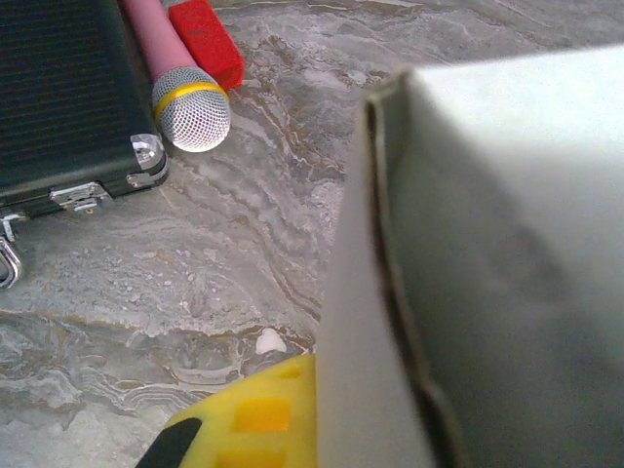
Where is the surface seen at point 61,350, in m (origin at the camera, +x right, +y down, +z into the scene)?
(-0.162, 0.074, 0.241)

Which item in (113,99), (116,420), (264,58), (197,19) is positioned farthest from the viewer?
(264,58)

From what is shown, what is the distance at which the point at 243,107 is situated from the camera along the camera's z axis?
0.998 ft

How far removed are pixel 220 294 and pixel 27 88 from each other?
0.165 m

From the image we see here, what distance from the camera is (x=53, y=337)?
24.1 cm

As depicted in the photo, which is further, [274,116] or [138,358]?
[274,116]

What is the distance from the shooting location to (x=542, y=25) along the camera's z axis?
0.405 metres

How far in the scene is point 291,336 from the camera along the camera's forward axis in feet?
0.909

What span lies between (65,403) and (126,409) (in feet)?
0.117

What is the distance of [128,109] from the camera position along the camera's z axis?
0.710 ft

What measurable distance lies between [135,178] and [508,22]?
15.63 inches

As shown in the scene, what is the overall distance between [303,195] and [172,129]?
0.106 m

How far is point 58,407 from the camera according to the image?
0.235 m

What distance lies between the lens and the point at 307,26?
13.14 inches

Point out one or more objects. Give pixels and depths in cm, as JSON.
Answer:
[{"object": "black case", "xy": [58, 78], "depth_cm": 21.0}]

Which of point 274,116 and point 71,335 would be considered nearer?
point 71,335

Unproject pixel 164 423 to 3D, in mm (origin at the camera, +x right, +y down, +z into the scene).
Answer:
(-99, 123, 247)

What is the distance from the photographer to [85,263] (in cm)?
25.4
